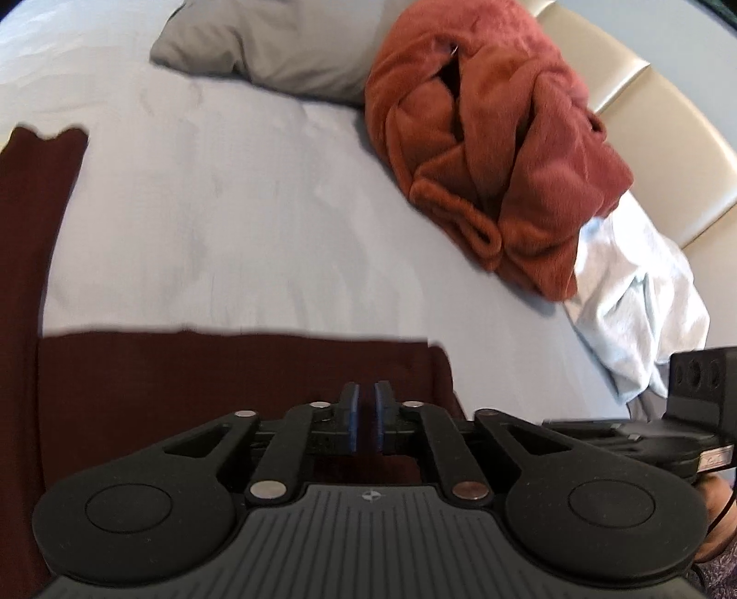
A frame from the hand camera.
### Give me the depth of the spot at pixel (537, 268).
13.3 inches

### Could you estimate how far the spot at pixel (318, 237) is from the camera?
10.5 inches

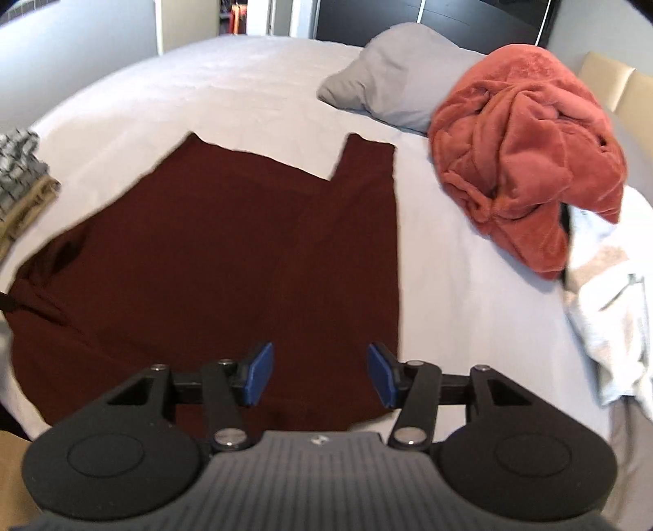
### Give me the depth of the spot at pixel (352, 137).
20.2 inches

### Could you estimate how far the spot at pixel (273, 304) is from the camera?
11.4 inches

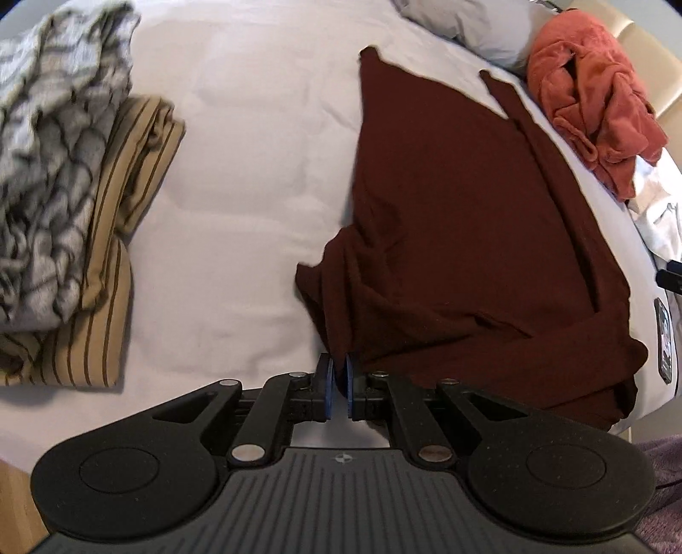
### Give me the depth of the spot at pixel (234, 211).
8.3 inches

### Could you estimate how far the spot at pixel (482, 187) is from the camera?
11.5 inches

